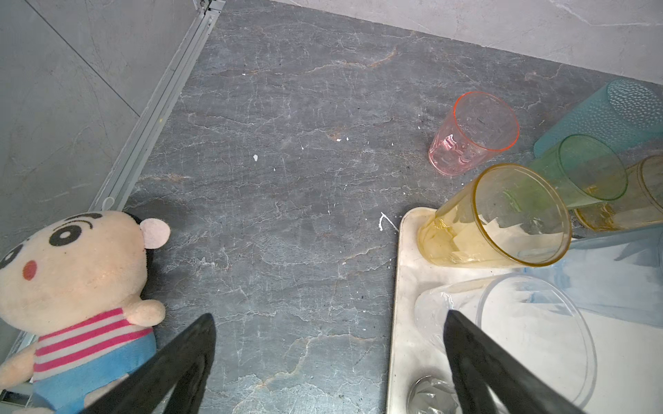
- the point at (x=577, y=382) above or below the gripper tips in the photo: below
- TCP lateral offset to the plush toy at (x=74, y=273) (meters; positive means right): -0.22
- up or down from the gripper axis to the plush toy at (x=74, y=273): down
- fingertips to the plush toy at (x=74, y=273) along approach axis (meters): 0.09
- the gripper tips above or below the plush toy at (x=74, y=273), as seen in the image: below
